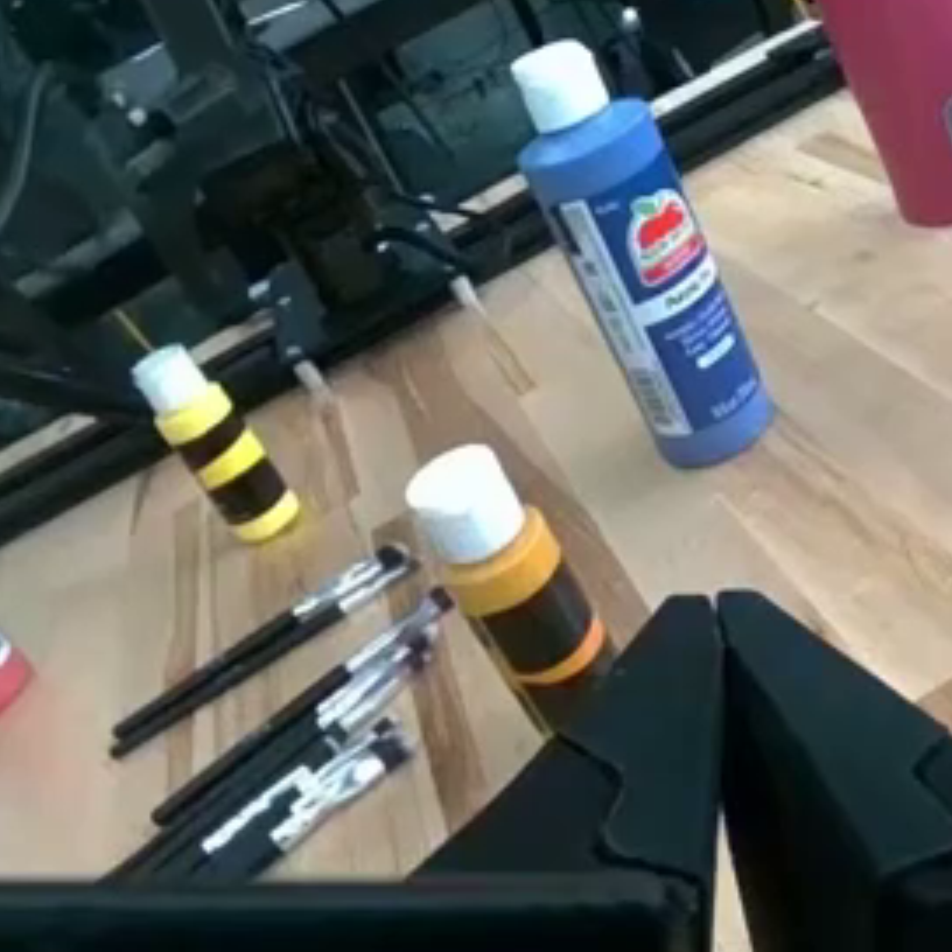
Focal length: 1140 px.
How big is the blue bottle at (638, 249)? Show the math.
Actual span ≈ 16.5 cm
Edges: (541, 50), (737, 449)
Span in pixels = √((737 - 541)² + (449 - 50)²) = 445 px
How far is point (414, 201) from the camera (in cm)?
74.0
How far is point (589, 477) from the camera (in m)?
0.48
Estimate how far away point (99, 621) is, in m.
0.55
